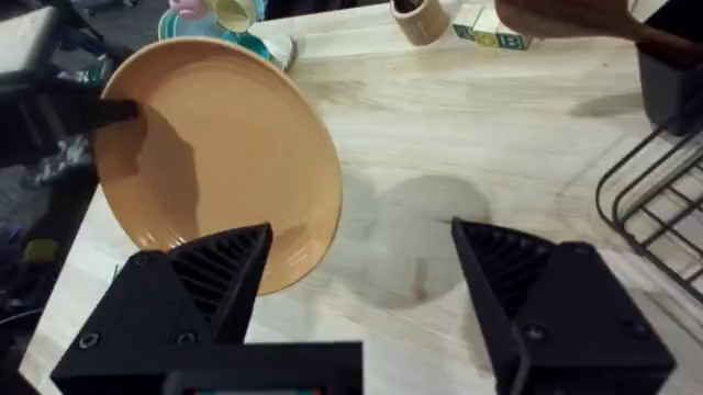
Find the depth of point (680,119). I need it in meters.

around 0.311 m

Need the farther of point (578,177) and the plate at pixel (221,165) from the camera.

point (578,177)

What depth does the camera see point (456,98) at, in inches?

around 19.7 in

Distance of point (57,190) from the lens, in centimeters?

around 283.3 cm

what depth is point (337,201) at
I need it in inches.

around 9.7 in

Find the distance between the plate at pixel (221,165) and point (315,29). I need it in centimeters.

around 48.3 cm

